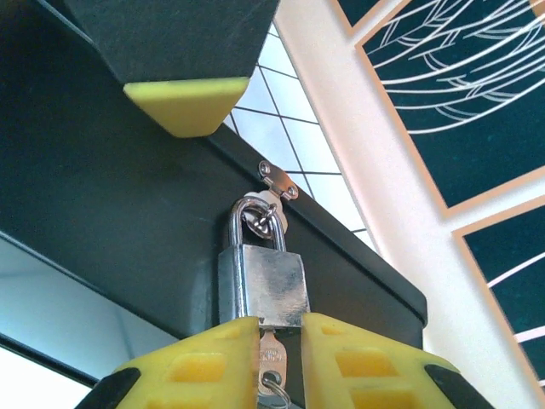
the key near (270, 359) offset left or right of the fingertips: Left by 0.3 cm.
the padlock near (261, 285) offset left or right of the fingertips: Left by 0.5 cm.
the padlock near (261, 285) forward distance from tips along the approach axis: 1.7 cm.
